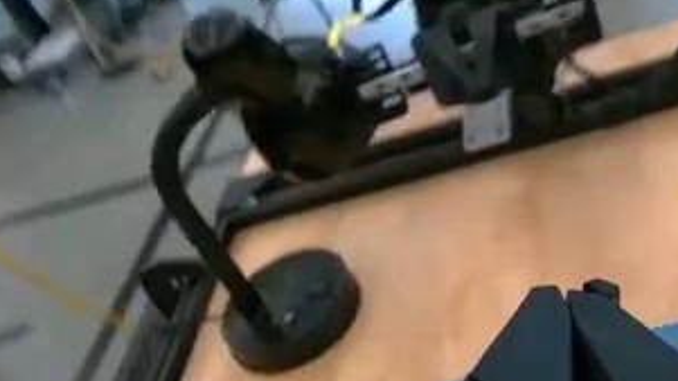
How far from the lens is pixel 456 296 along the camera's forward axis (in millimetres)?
621

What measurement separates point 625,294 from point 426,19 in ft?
0.85

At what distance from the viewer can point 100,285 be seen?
2.53m

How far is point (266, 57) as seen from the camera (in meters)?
0.54

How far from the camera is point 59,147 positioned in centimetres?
365.3

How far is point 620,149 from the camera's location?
0.67m

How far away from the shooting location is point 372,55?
524 mm

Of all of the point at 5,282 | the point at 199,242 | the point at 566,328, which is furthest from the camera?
the point at 5,282

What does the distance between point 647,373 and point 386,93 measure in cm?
47.4

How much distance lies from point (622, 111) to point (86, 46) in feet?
13.51

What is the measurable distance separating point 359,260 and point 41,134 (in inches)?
137.38

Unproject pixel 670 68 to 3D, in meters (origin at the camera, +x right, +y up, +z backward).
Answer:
(0.327, 0.122, -0.676)

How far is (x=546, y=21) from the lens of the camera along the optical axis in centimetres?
48.8

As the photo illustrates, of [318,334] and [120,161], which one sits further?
[120,161]

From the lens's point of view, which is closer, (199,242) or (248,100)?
(248,100)

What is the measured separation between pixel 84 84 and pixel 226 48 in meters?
3.96

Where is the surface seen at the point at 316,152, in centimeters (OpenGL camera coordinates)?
(-1.5, 3.2, -61.5)

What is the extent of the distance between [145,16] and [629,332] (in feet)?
16.22

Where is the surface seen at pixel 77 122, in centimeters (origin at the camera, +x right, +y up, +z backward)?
(-121.8, 32.7, -380.9)

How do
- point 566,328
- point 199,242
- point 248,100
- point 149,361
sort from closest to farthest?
point 566,328 → point 248,100 → point 199,242 → point 149,361

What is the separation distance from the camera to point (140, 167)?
3120 mm

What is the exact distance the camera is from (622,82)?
72.0 centimetres

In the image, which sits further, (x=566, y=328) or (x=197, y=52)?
(x=197, y=52)
